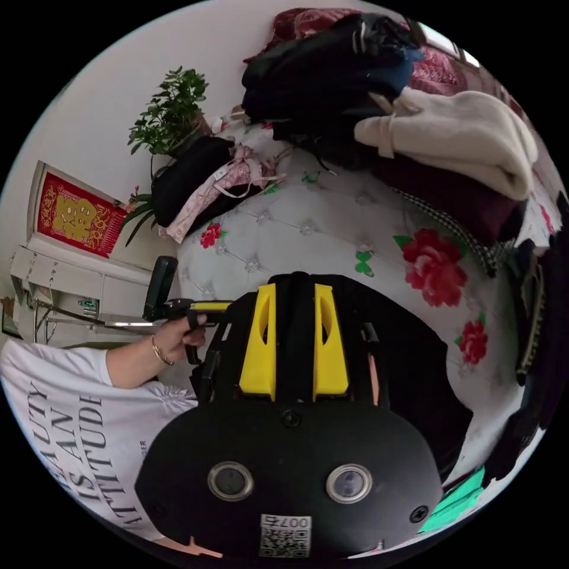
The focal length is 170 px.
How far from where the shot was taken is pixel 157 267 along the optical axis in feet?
0.696

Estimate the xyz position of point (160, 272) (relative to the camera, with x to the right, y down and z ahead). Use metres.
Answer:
(-0.183, -0.029, 0.212)

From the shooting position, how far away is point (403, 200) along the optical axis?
0.241m

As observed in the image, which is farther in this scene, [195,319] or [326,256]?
[326,256]

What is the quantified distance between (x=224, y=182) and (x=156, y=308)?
0.999 ft

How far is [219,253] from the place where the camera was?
0.375m

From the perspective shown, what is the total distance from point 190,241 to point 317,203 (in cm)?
36.1

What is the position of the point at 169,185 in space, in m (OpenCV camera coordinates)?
(-0.285, -0.269, 0.315)

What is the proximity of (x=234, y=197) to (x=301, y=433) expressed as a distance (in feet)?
1.416

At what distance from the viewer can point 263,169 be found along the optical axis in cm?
32.9

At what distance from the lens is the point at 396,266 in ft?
0.762

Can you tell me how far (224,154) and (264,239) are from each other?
0.235 metres

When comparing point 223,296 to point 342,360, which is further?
point 223,296

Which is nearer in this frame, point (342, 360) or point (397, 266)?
point (342, 360)

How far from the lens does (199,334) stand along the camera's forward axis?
0.802ft

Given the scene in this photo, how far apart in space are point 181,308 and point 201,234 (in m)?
0.274

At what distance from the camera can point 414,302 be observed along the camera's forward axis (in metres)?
0.211

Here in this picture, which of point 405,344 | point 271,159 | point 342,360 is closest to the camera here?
point 342,360

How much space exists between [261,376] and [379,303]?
220 mm

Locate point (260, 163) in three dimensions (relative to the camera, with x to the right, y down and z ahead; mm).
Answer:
(-51, -297, 320)

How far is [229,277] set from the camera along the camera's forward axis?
34.8 centimetres

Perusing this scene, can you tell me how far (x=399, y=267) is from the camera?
0.755 feet

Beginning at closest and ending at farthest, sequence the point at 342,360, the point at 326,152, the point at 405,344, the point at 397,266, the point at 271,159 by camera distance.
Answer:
the point at 342,360
the point at 405,344
the point at 397,266
the point at 326,152
the point at 271,159
